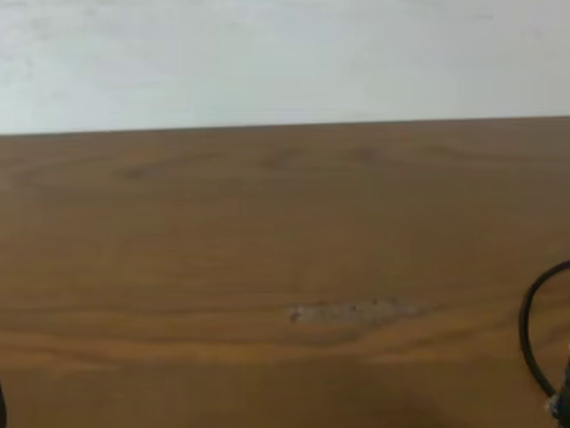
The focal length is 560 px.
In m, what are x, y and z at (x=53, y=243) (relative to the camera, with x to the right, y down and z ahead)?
(-0.180, 0.023, 0.427)

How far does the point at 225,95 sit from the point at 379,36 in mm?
168

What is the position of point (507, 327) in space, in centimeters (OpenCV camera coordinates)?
(13.5, 6.9, 34.1)

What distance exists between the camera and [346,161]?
53.1cm

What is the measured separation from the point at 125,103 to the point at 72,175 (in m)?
0.11

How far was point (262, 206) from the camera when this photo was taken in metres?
0.47

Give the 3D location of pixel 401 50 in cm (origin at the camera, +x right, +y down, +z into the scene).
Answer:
(11.8, -16.6, 56.8)

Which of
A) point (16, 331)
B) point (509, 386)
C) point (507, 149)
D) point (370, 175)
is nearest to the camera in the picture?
point (509, 386)

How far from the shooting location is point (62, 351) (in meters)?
0.33

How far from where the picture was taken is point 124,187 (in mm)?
499

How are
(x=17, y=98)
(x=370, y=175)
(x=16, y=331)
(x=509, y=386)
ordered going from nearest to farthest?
(x=509, y=386) < (x=16, y=331) < (x=370, y=175) < (x=17, y=98)

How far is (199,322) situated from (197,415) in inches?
2.78

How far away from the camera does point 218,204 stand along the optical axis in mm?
469

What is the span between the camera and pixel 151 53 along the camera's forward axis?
1.850 ft

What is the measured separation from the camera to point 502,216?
0.45 meters

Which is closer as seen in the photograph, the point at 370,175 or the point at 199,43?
the point at 370,175

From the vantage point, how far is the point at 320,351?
32.7cm

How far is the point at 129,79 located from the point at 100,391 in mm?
368

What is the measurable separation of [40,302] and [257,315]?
0.15 meters

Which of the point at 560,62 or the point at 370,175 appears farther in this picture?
the point at 560,62

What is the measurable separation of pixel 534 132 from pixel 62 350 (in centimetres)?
49.2

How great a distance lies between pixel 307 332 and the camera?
34.1 centimetres
